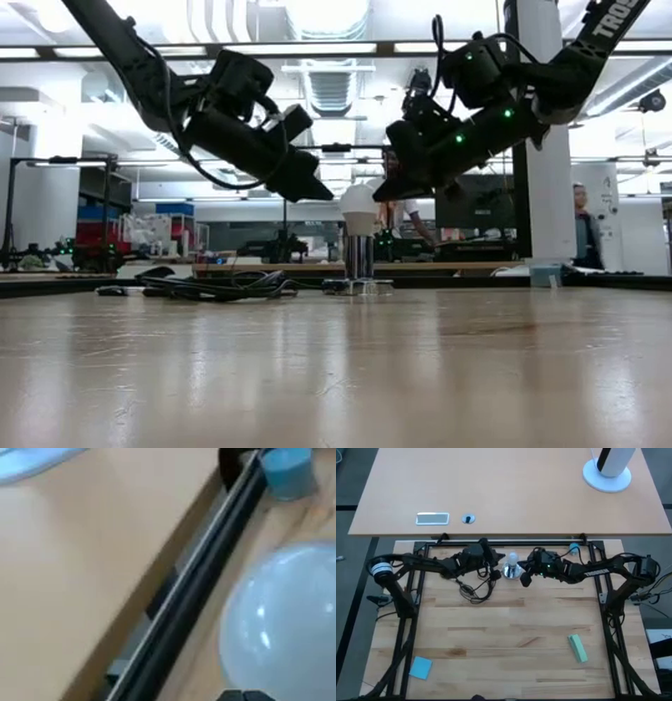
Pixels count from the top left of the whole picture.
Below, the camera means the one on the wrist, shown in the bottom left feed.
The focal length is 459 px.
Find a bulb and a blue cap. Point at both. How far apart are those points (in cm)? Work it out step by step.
Bulb: pixel (324, 640), depth ≈ 11.3 cm
Blue cap: pixel (285, 468), depth ≈ 42.4 cm
Gap across the image ≈ 16.0 cm
Depth gap = 42.4 - 11.3 = 31.1 cm
Straight-line distance = sqrt(gap across the image^2 + depth gap^2) = sqrt(16.0^2 + 31.1^2) = 35.0 cm
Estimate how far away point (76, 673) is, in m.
0.35
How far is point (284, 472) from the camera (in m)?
0.42
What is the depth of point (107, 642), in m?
0.38
